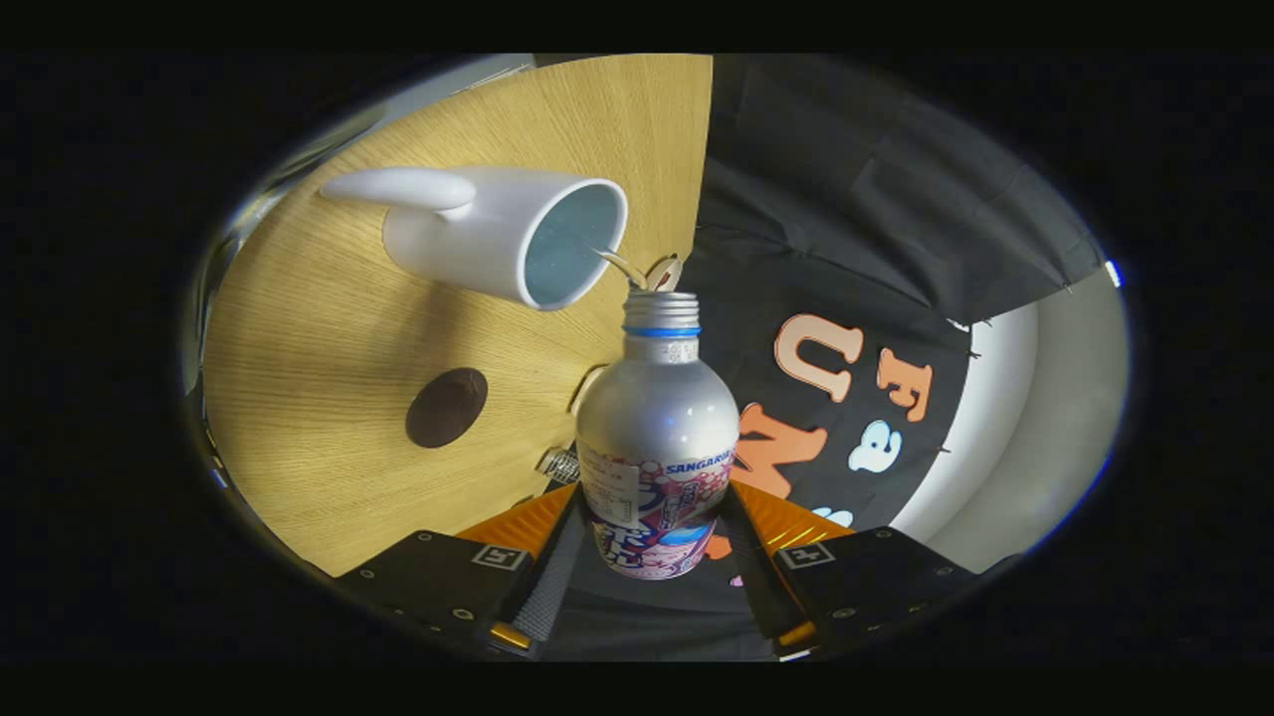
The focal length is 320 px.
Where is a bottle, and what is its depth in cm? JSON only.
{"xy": [657, 421], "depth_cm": 10.4}
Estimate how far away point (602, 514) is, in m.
0.12
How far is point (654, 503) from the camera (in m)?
0.11
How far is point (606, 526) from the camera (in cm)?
12.6
